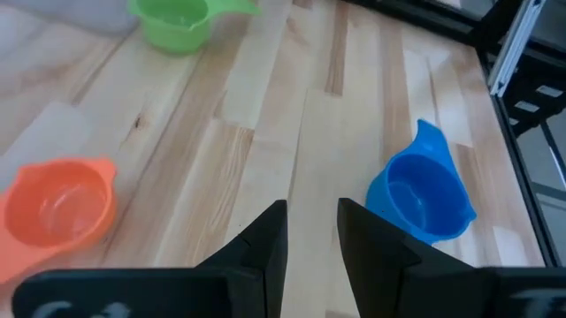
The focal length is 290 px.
Should the operator aim the camera further left or right to frame the green cup at 172,29 in the middle? left
Suppose the green cup at 172,29 was accidentally set down in the small orange plastic cup at 57,201's spot. To return it, should it go left or right in this view? right
If the right half of the photo were blacked out, could you still see the small orange plastic cup at 57,201? yes
